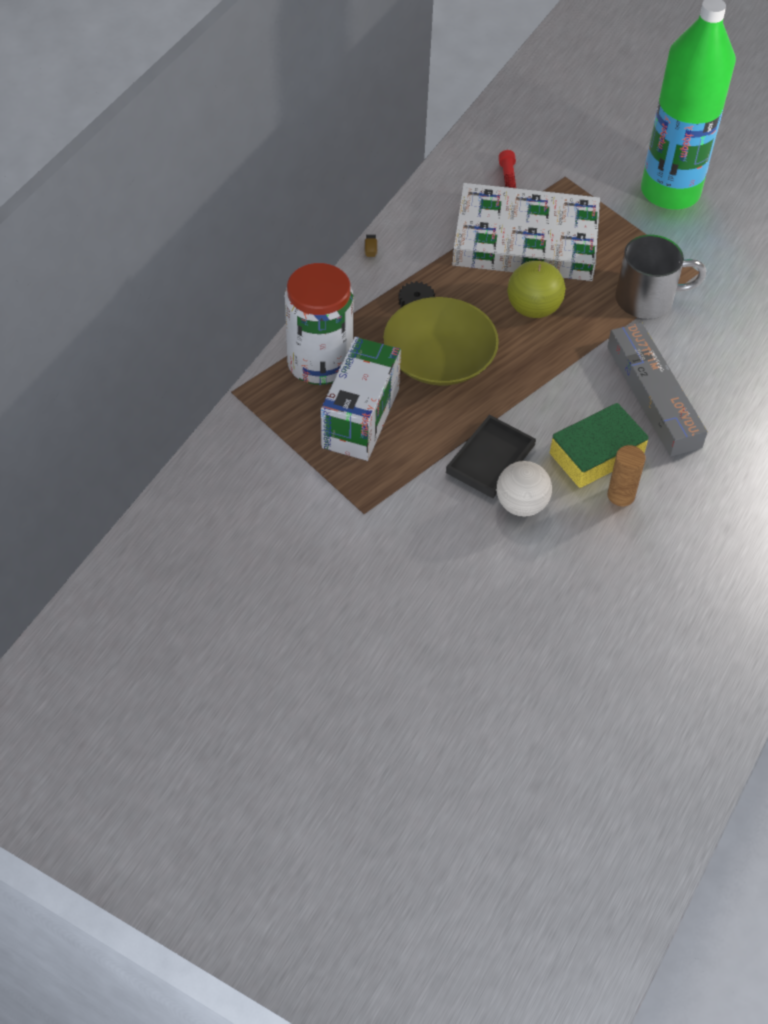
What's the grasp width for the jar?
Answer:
0.08 m.
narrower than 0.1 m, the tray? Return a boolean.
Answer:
True
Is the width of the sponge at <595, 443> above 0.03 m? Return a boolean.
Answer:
True
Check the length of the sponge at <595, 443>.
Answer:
0.11 m.
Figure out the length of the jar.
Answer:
0.16 m.
